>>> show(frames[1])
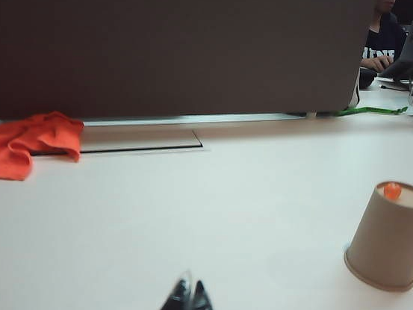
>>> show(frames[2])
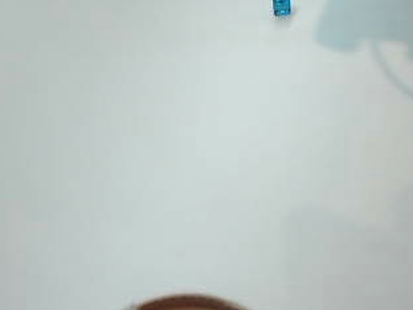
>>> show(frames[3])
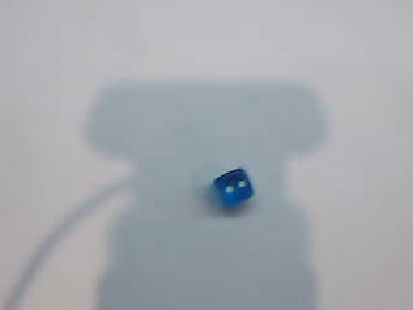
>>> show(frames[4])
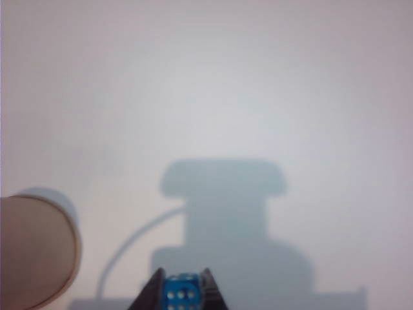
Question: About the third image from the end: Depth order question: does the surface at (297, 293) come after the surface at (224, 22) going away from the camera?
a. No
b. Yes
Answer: a.

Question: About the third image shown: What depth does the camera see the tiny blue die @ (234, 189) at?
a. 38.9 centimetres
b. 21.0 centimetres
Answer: b.

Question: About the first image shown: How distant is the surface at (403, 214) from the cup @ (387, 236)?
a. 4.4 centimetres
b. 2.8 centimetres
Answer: b.

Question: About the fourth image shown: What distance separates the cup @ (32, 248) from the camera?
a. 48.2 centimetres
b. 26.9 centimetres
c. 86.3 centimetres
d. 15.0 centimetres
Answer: d.

